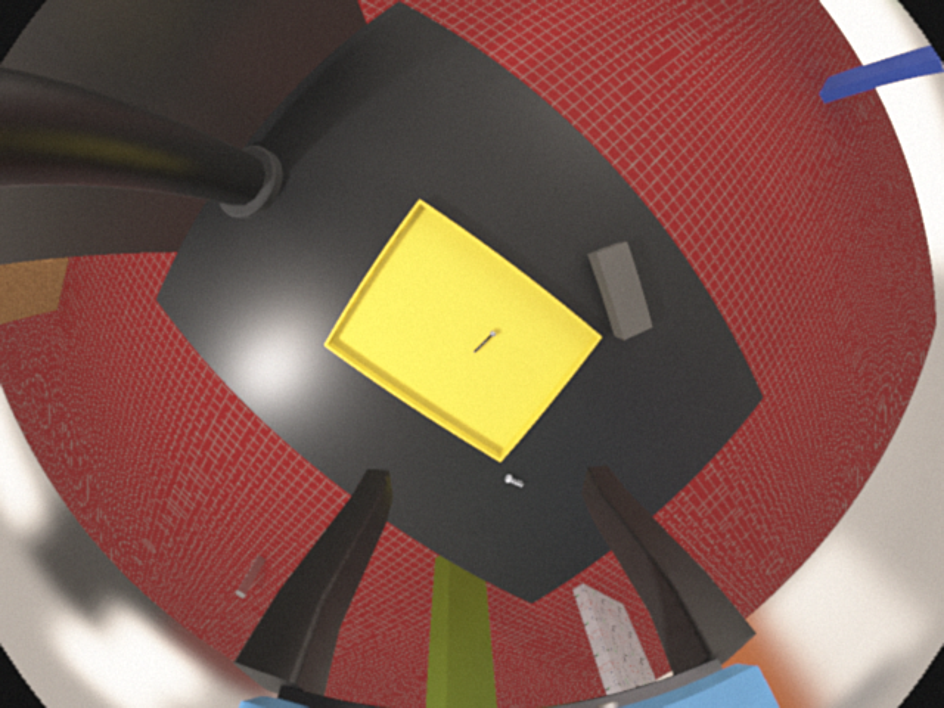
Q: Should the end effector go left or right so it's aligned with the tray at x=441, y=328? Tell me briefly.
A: Looks like left.
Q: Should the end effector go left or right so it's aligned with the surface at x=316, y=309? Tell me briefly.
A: Looks like left.
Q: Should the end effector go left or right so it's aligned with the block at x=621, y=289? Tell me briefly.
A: Looks like right.
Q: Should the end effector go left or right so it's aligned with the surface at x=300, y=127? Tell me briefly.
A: Looks like left.
